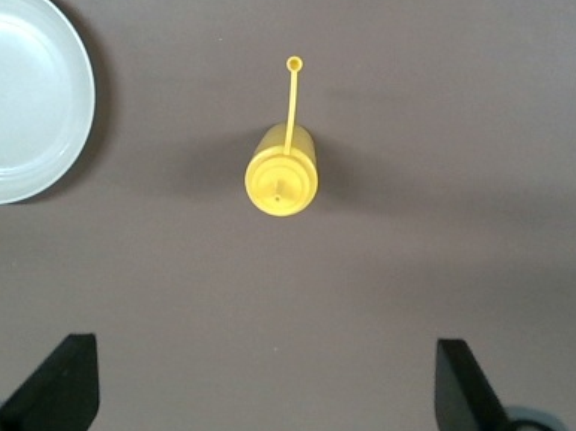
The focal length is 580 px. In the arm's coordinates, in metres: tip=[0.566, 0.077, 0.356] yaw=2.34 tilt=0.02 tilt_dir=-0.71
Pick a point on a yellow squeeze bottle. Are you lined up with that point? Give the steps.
Yellow squeeze bottle: at (281, 172)
Spot straight below the gripper: (295, 196)
Gap right in the picture: about -0.009 m
Gap up in the picture: about 0.017 m
Picture right, in the arm's axes = (cos(yaw), sin(yaw)) = (cos(2.34), sin(2.34)) = (-0.696, 0.718)
Picture up, in the arm's axes = (-sin(yaw), cos(yaw)) = (-0.718, -0.696)
Move = gap right * picture right + gap up * picture up = -0.009 * (-0.696, 0.718) + 0.017 * (-0.718, -0.696) = (-0.006, -0.018) m
Target = tip + move = (0.566, 0.077) + (-0.006, -0.018) = (0.560, 0.059) m
Length of the move = sqrt((-0.006)^2 + (-0.018)^2) = 0.019 m
Lined up (within 0.02 m)? 0.019 < 0.02, so yes
